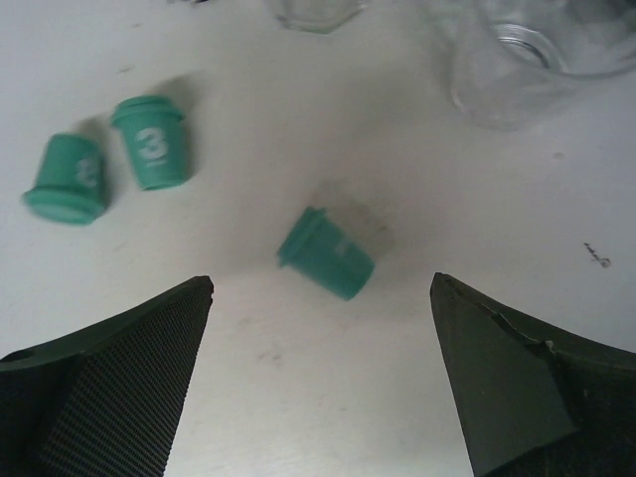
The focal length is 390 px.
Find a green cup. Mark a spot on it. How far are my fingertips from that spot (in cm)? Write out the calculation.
Where the fingertips would meet: at (306, 288), depth ~ 14.9 cm
Green cup: at (316, 247), depth ~ 18.0 cm
Ahead = object depth - fingertip depth = 18.0 - 14.9 = 3.1 cm
Right of the fingertips ~ 0.4 cm
Down from the fingertips ~ -1.5 cm
Straight-line distance = sqrt(ahead**2 + right**2 + down**2) = sqrt(3.1**2 + 0.4**2 + (-1.5)**2) = 3.5 cm
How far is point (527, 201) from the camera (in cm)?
19.8
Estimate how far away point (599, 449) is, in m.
0.063
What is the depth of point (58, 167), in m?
0.199
